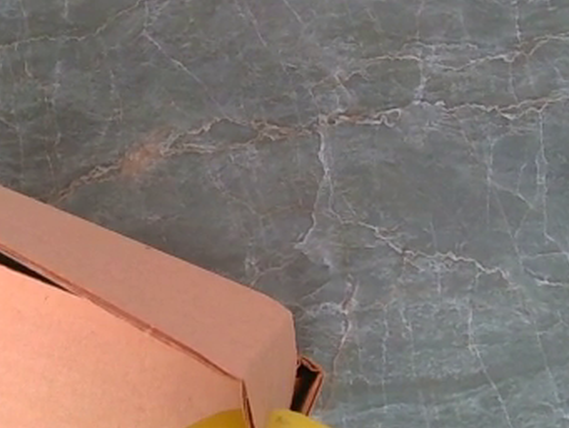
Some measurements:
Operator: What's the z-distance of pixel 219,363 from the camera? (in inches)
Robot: 3in.
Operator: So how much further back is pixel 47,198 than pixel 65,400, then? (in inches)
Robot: 5in.
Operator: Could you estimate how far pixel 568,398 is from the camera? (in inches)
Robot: 8in.
